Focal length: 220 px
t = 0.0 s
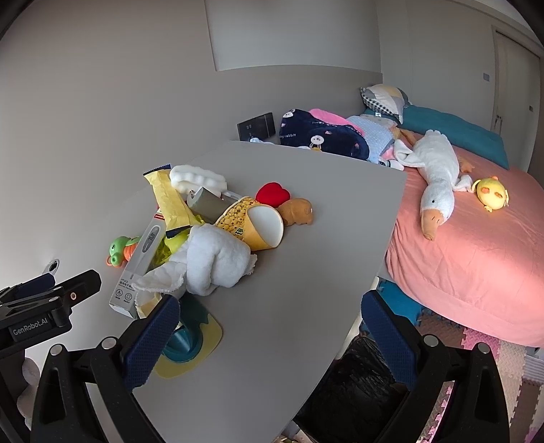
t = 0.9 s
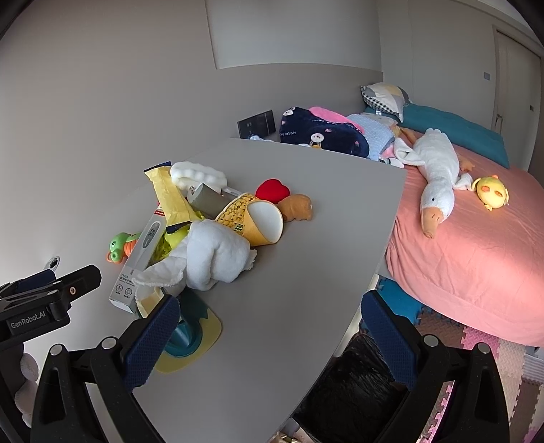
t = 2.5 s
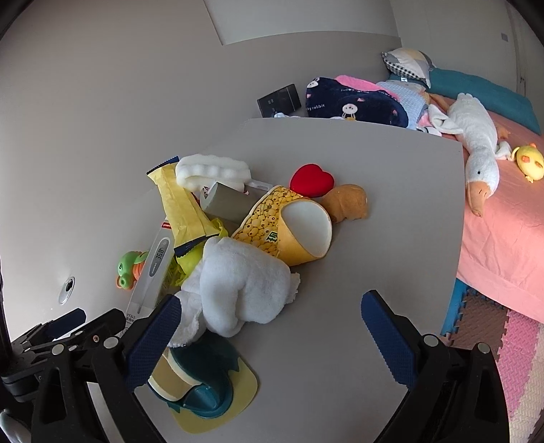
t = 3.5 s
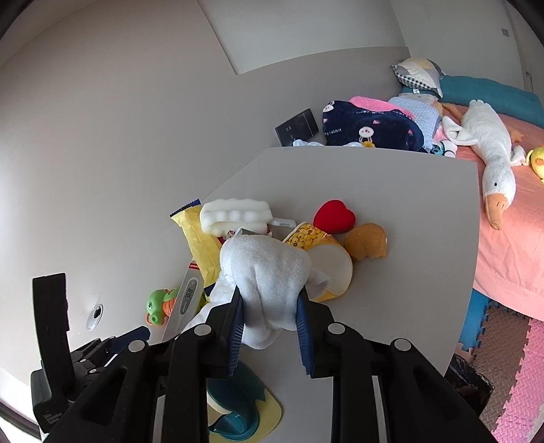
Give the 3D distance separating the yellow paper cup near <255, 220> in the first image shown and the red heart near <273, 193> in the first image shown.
8.0 cm
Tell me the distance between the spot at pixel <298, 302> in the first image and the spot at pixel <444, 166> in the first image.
97.8 cm
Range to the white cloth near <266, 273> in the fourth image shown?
11.2 cm
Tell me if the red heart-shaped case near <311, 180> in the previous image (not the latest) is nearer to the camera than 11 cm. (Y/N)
N
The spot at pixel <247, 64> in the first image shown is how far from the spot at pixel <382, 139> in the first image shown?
69.6 cm
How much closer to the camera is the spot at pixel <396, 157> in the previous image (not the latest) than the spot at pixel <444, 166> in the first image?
48.9 cm
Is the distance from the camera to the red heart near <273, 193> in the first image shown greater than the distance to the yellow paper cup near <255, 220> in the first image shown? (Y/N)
Y
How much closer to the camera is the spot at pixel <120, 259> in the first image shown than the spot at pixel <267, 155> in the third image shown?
10.2 cm
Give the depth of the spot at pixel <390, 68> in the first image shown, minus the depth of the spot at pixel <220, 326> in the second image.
177.7 cm
